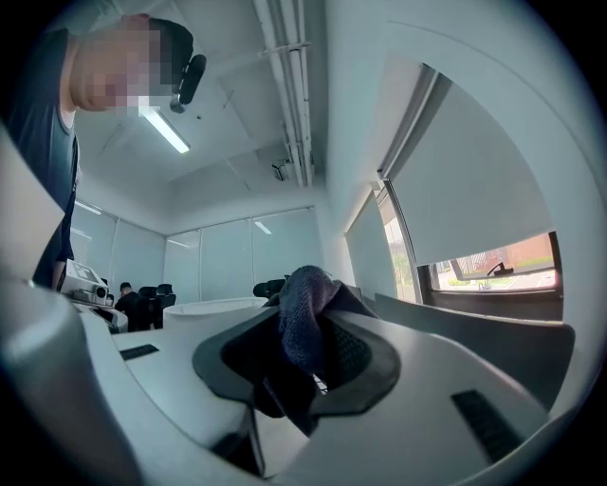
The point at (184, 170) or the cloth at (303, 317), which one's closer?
the cloth at (303, 317)
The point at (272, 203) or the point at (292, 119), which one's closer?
the point at (292, 119)
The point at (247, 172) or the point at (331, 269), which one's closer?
the point at (331, 269)
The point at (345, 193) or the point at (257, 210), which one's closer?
the point at (345, 193)
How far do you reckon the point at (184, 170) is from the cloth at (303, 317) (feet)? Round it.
roughly 15 feet
